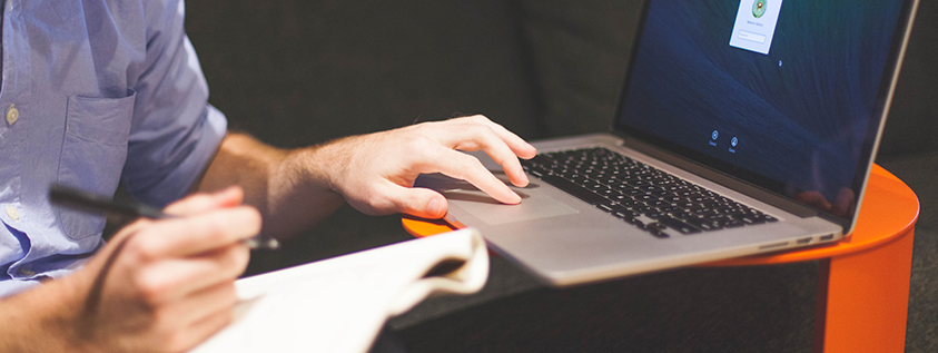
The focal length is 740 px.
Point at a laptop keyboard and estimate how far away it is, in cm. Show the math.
Location: (641, 192)
Edges: (523, 160), (777, 221)
Apparent span = √((777 - 523)² + (221 - 160)²) = 261 px
True span ≈ 21.9 cm
Depth = focal length × true span / apparent span = 740 × 21.9 / 261 = 62.1 cm
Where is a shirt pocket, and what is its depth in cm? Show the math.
Location: (94, 155)
Edges: (75, 238), (106, 98)
Apparent span = √((106 - 75)² + (238 - 98)²) = 143 px
True span ≈ 13.8 cm
Depth = focal length × true span / apparent span = 740 × 13.8 / 143 = 71.4 cm
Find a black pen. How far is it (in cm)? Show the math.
Location: (127, 211)
Edges: (49, 193), (278, 246)
Apparent span = √((278 - 49)² + (246 - 193)²) = 235 px
True span ≈ 12.3 cm
Depth = focal length × true span / apparent span = 740 × 12.3 / 235 = 38.7 cm
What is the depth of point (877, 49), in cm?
54.5
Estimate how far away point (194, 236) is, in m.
0.39
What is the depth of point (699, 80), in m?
0.71
